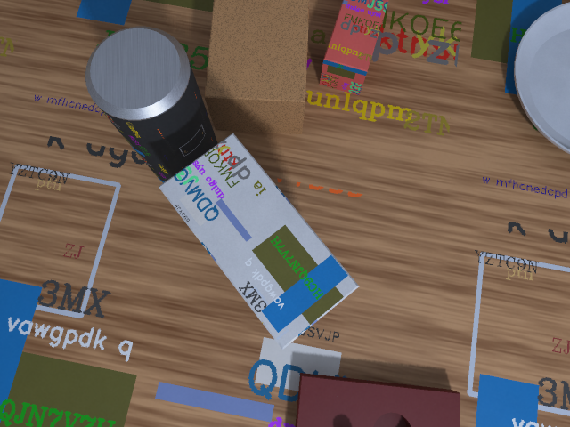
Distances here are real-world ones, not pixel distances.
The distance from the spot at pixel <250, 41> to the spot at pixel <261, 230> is 16.7 centimetres.
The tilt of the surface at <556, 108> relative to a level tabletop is 0°.
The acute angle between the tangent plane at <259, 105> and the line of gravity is 0°.
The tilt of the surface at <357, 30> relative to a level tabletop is 0°.
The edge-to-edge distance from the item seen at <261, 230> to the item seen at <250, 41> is 5.6 centimetres.
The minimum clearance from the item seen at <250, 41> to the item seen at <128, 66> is 0.6 centimetres.
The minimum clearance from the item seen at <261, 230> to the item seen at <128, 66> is 3.0 centimetres.
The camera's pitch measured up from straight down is 13°.
